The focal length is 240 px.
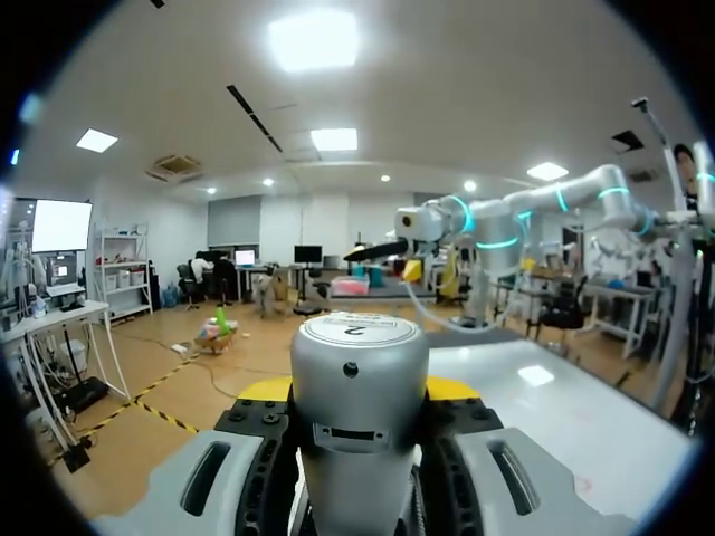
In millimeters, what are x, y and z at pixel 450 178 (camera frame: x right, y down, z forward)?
(1689, -1896, 4069)

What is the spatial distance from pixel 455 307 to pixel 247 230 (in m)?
4.505

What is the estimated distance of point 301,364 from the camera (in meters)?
0.074

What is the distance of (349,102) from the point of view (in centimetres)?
201.6

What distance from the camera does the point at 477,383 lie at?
1.287ft

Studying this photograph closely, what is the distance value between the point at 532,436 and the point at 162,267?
542.8cm

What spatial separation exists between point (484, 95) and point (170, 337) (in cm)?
454.2

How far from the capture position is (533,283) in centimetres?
364.5

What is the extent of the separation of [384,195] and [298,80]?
3413mm

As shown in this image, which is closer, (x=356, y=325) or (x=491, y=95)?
(x=356, y=325)

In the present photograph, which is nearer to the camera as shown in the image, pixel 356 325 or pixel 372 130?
pixel 356 325

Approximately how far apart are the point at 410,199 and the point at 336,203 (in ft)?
5.202

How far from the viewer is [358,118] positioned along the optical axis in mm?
2372

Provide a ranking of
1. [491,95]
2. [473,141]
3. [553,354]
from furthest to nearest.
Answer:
[473,141], [491,95], [553,354]

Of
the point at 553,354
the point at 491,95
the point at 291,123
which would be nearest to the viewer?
the point at 553,354

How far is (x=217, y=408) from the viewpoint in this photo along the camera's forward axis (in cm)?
120.7

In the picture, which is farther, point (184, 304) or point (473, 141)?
point (184, 304)

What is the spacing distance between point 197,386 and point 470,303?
2.546 metres

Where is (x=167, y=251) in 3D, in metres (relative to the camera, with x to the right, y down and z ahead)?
(-4.010, -0.504, 3.599)

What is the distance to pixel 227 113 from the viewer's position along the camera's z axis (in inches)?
72.47

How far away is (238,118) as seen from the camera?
79.14 inches

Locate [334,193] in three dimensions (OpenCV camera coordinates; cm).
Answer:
(-59.4, -172.5, 471.1)

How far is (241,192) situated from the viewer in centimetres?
434.3
